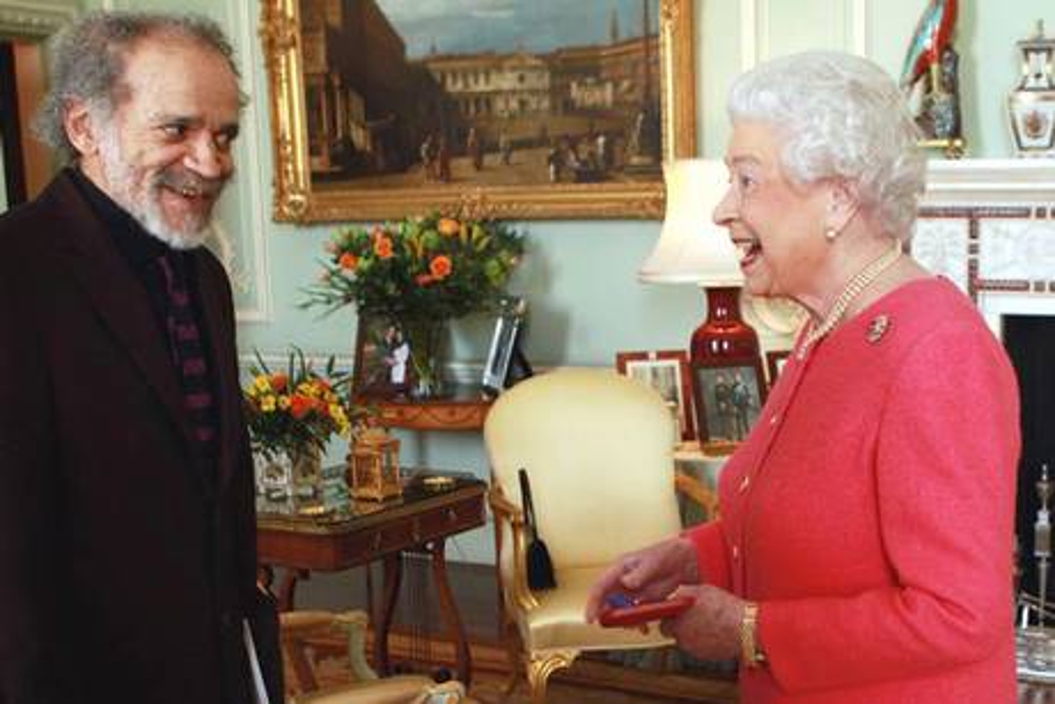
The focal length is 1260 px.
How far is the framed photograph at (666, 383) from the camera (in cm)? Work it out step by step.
Endpoints: (681, 350), (681, 440)
True span ≈ 32.5 cm
Apparent span = 440 - 350 = 90 px
Depth = focal length × true span / apparent span = 1260 × 32.5 / 90 = 455.0 cm
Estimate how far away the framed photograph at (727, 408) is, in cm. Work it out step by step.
Endpoints: (730, 363), (730, 446)
True span ≈ 27.4 cm
Apparent span = 446 - 363 = 83 px
Depth = focal length × true span / apparent span = 1260 × 27.4 / 83 = 416.0 cm
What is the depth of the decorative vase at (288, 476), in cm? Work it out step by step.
Endpoints: (255, 476), (322, 476)
True span ≈ 19.5 cm
Apparent span = 322 - 255 = 67 px
Depth = focal length × true span / apparent span = 1260 × 19.5 / 67 = 366.7 cm
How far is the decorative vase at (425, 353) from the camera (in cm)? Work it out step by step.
Endpoints: (424, 319), (432, 395)
True span ≈ 29.9 cm
Apparent span = √((432 - 424)² + (395 - 319)²) = 76 px
Depth = focal length × true span / apparent span = 1260 × 29.9 / 76 = 495.7 cm
